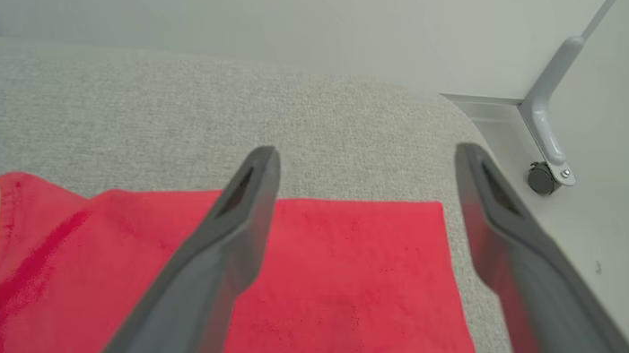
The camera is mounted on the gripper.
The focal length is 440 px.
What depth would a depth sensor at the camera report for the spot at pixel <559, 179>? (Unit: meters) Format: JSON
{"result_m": 0.79}
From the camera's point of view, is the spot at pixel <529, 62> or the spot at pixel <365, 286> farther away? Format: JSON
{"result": "spot at pixel <529, 62>"}
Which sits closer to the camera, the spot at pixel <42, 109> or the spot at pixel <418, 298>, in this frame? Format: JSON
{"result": "spot at pixel <418, 298>"}
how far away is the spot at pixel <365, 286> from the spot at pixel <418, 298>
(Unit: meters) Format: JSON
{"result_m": 0.02}
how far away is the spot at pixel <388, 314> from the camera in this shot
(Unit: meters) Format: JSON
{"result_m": 0.17}
